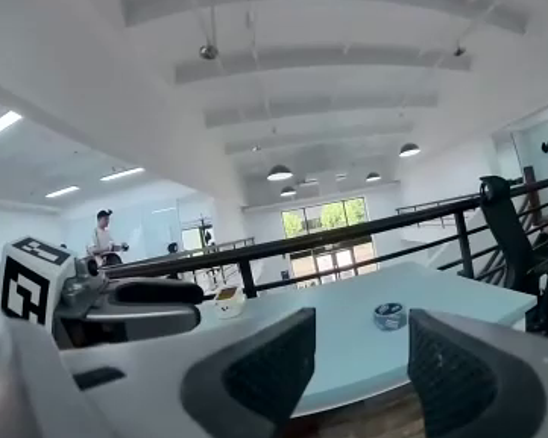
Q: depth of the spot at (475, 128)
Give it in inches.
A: 140.7 in
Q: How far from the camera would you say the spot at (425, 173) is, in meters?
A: 5.145 m
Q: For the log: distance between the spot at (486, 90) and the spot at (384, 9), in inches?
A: 121.9 in
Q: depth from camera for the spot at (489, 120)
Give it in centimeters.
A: 312.3 cm
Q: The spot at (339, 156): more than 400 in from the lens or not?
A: nope
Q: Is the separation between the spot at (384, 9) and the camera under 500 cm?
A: yep
